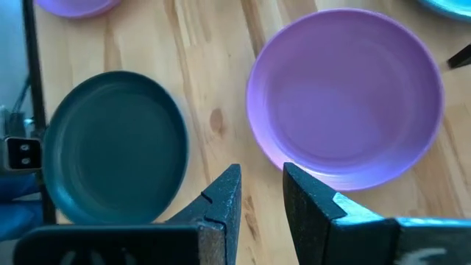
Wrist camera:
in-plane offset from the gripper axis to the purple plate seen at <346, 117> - 110 mm right, 23 mm down.
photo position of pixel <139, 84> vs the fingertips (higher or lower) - Higher.
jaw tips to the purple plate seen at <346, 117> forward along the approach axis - 165 mm.
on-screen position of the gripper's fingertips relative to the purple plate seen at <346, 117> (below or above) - Below.
